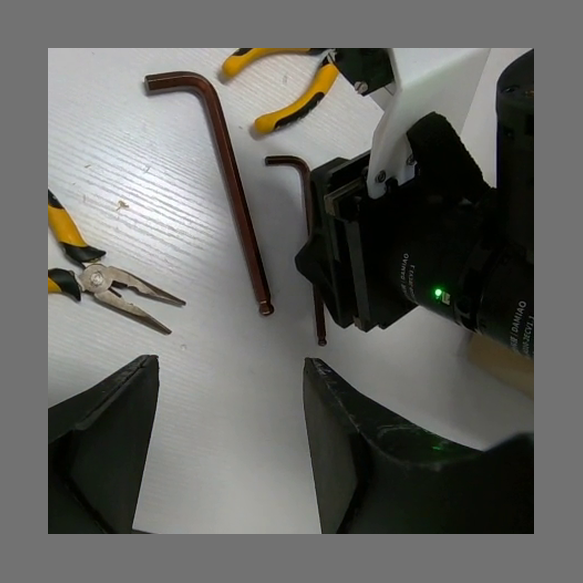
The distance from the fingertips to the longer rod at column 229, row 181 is 19 centimetres.
